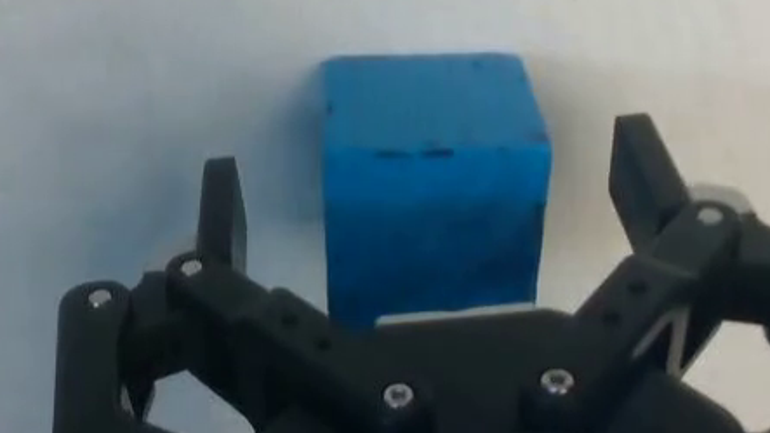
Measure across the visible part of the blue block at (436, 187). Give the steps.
True span: about 4.7 cm
Edge pixels: (321, 191), (549, 185)
Span in the image = sqrt((549 - 321)^2 + (191 - 185)^2) = 228 px
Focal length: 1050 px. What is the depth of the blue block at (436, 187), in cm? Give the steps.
Distance from the camera = focal length * true span / span in the image = 1050 * 4.7 / 228 = 21.6 cm
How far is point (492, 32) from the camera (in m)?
0.261
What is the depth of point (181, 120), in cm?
28.0
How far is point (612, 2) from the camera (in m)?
0.256
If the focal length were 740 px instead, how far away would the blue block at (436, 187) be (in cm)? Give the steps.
Distance from the camera = focal length * true span / span in the image = 740 * 4.7 / 228 = 15.3 cm
